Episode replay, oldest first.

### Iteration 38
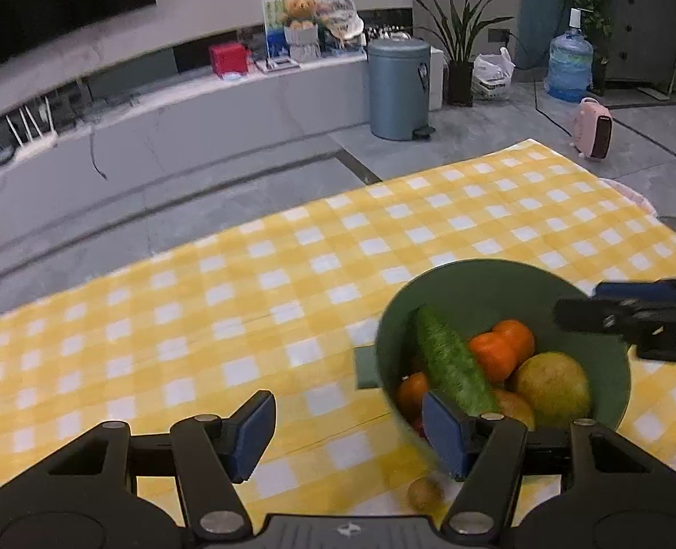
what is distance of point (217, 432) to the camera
I'd say 10.5 centimetres.
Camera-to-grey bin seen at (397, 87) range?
It's roughly 152.8 centimetres from the lens.

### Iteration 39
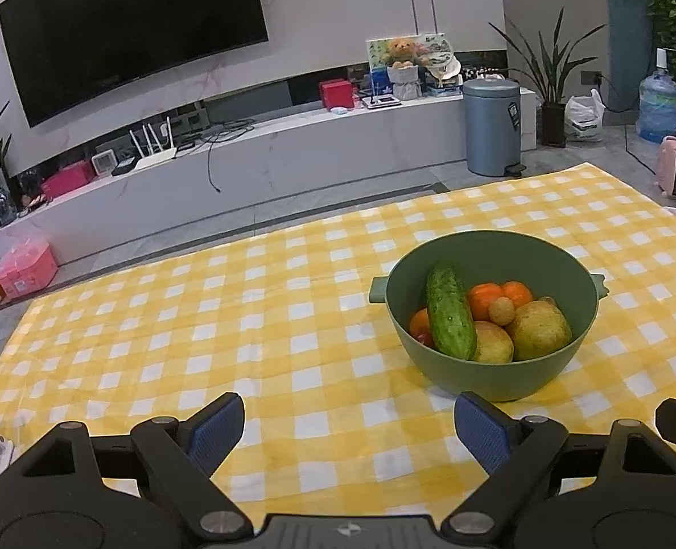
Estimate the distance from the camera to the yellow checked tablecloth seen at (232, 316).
Around 52.8 centimetres.
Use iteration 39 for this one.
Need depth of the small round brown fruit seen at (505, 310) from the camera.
The camera is 35.8 centimetres from the small round brown fruit seen at (505, 310).
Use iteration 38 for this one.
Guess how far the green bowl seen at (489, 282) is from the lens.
It's 36.1 centimetres away.
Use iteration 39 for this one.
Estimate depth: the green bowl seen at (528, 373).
I'd say 29.3 centimetres.
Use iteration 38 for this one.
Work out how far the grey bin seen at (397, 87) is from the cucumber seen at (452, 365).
Around 149.5 centimetres, point to point.
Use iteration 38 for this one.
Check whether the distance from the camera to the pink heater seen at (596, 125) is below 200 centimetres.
Yes.
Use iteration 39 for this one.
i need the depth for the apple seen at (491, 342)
It's roughly 33.9 centimetres from the lens.
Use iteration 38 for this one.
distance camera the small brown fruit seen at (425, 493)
Looks like 26.4 centimetres.
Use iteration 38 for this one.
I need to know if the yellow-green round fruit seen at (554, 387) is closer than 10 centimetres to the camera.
No.
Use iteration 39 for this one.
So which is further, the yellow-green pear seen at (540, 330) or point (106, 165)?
Farther: point (106, 165)
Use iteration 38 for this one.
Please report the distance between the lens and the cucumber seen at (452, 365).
26.9 centimetres from the camera.
